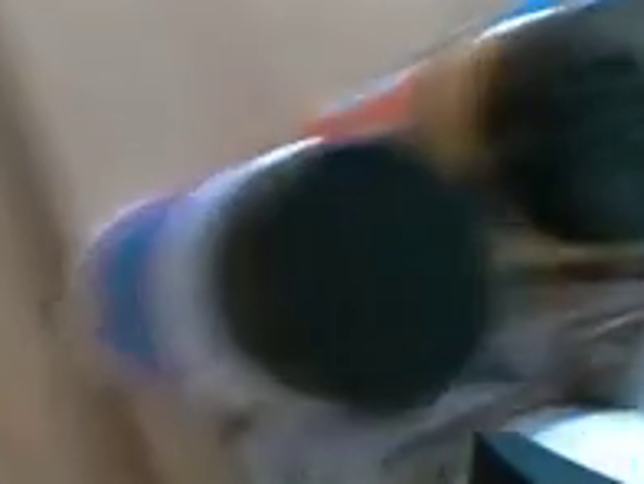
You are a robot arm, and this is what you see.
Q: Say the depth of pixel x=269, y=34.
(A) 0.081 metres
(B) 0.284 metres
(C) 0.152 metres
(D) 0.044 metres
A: B
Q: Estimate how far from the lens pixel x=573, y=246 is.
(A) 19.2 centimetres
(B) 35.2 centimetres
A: A
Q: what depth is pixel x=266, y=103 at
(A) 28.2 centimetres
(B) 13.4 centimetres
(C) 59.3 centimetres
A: A
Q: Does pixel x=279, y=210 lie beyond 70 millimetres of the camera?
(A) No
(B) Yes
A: B
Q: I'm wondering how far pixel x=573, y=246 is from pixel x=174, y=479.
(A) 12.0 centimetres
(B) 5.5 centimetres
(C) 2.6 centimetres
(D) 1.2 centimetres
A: A
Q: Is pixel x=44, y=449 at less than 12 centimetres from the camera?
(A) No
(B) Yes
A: A
